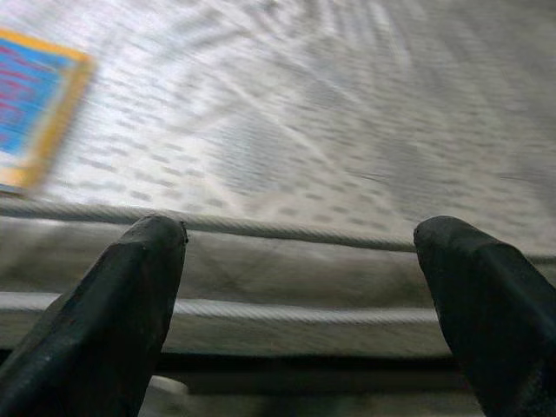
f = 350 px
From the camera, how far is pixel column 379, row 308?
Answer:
roughly 28.5cm
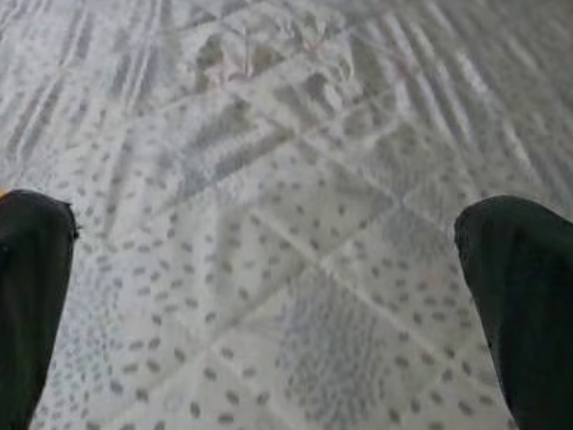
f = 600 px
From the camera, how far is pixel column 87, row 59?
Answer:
roughly 51.5cm
